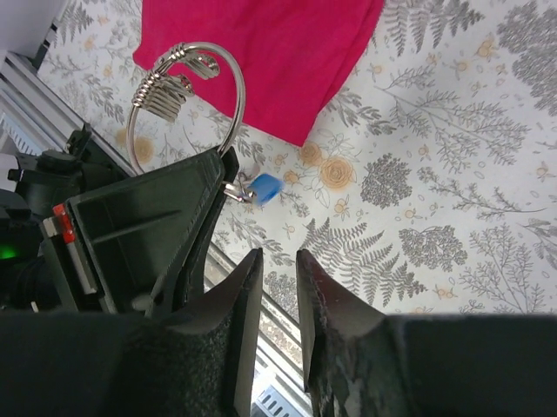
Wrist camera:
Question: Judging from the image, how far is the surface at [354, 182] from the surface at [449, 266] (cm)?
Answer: About 14.3 cm.

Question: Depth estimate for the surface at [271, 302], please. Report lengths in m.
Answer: About 0.455 m.

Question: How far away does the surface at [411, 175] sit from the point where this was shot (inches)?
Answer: About 15.2 in.

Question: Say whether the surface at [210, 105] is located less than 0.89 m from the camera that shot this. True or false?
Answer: True.

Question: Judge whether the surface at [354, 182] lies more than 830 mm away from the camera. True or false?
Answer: False.

